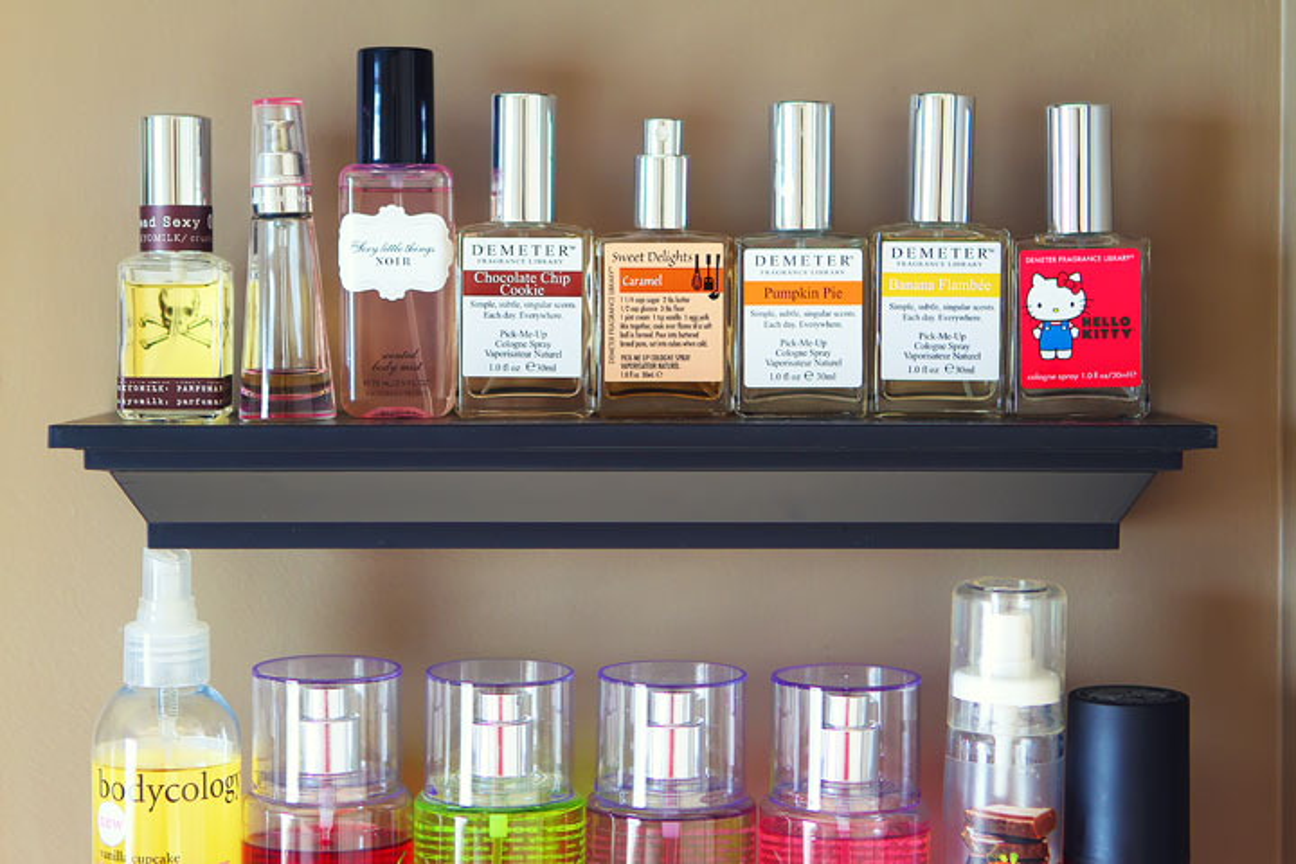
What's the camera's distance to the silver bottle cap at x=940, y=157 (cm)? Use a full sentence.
The range from the camera to the silver bottle cap at x=940, y=157 is 77.2 centimeters.

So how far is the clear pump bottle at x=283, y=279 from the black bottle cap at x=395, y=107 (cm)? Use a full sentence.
Between the clear pump bottle at x=283, y=279 and the black bottle cap at x=395, y=107, the distance is 6.8 centimeters.

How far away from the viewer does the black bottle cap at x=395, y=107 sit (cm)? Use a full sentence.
Seen from the camera, the black bottle cap at x=395, y=107 lies at a depth of 76.5 centimeters.

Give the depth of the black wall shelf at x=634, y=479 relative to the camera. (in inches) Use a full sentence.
The camera sees the black wall shelf at x=634, y=479 at a depth of 30.3 inches.

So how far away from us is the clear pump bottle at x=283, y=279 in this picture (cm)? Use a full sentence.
Seen from the camera, the clear pump bottle at x=283, y=279 lies at a depth of 76.8 centimeters.

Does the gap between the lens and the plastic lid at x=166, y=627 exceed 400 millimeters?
yes

